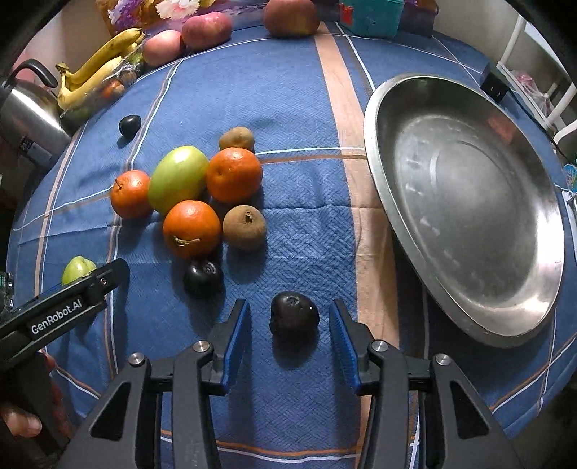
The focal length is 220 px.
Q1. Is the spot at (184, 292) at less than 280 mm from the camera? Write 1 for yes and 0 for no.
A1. 1

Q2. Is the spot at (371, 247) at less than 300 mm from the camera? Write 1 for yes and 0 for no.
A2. 1

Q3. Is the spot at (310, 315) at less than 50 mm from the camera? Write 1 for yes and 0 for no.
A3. 0

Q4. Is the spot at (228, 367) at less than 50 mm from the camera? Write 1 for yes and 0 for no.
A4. 0

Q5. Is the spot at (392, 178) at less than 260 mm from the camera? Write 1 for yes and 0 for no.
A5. 1

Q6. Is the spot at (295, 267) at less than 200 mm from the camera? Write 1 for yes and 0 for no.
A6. 1

